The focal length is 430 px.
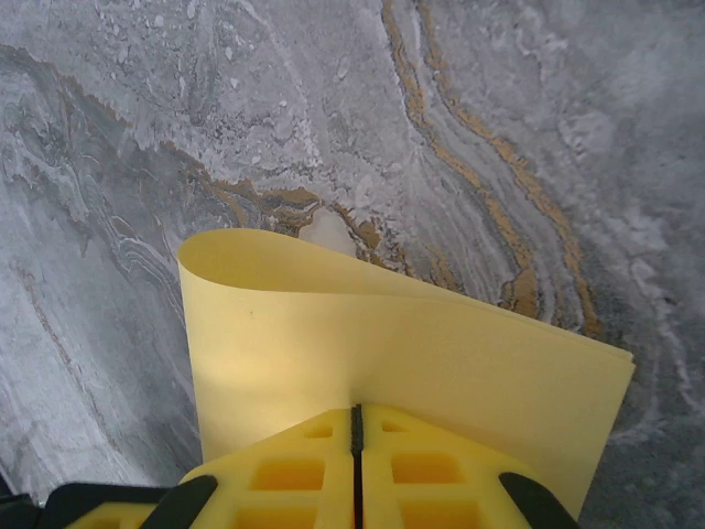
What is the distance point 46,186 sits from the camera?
188mm

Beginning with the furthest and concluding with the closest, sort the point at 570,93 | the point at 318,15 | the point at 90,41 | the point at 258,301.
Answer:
1. the point at 90,41
2. the point at 258,301
3. the point at 318,15
4. the point at 570,93

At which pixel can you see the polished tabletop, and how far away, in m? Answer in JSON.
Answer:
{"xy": [221, 110], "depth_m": 0.107}

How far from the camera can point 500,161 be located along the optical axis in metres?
0.068

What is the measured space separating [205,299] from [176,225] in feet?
0.086

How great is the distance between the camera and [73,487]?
120mm

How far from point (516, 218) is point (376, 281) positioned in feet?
0.098

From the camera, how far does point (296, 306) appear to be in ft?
0.326

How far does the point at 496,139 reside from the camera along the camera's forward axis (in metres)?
0.068

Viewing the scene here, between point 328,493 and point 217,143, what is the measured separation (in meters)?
0.087

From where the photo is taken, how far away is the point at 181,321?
13.7 centimetres

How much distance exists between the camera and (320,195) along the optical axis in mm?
92

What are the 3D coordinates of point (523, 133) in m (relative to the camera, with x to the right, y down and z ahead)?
(0.026, -0.020, 0.065)

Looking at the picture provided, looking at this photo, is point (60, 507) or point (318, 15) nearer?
point (318, 15)

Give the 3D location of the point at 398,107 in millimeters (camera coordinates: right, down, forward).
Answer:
(8, -28, 77)

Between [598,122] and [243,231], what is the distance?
0.079 metres

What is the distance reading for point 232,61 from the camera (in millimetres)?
101

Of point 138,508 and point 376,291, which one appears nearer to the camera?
point 376,291
